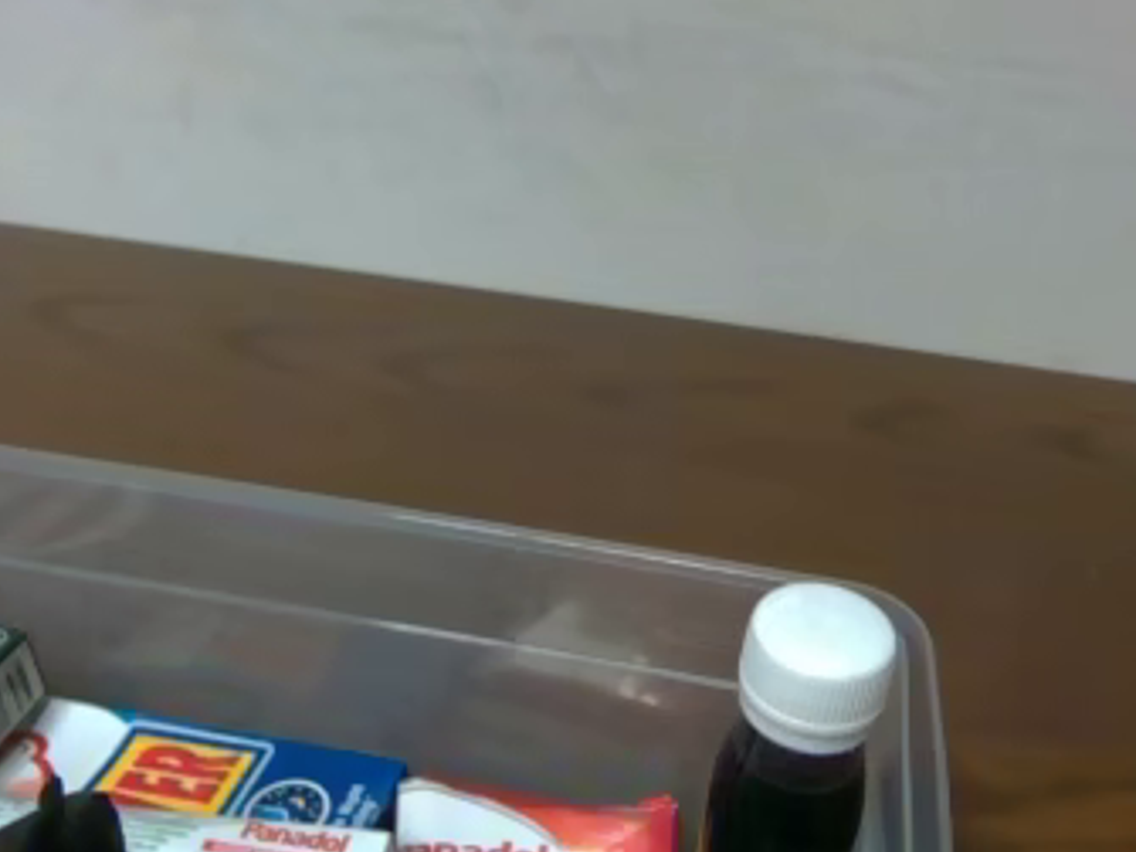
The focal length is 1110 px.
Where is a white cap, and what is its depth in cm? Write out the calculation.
Pixel: (818, 663)
Opposite edges: (796, 747), (836, 589)
Size in the image = √((836 − 796)² + (747 − 589)²) = 163 px
Actual size ≈ 3.1 cm
Distance = focal length × actual size ÷ size in the image = 1110 × 3.1 ÷ 163 = 21.1 cm
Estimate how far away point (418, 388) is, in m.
0.530
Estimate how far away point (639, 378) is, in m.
0.556
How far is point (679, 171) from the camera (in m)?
0.580
